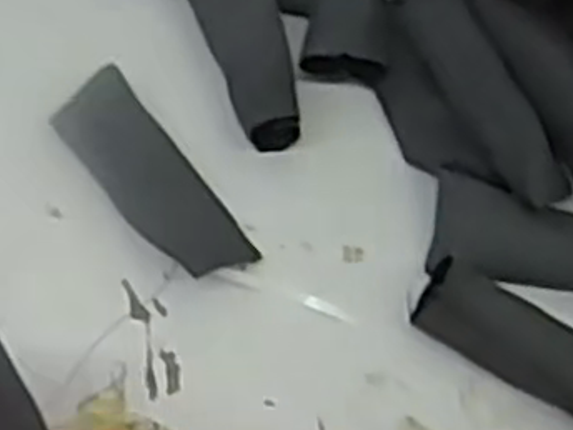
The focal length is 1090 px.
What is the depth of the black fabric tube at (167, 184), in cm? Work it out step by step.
Endpoints: (77, 89), (218, 271)
Actual size: about 9.6 cm
Size in the image = sqrt((218 - 77)^2 + (271 - 89)^2) = 230 px
Distance from the camera = focal length * actual size / size in the image = 1090 * 9.6 / 230 = 45.5 cm
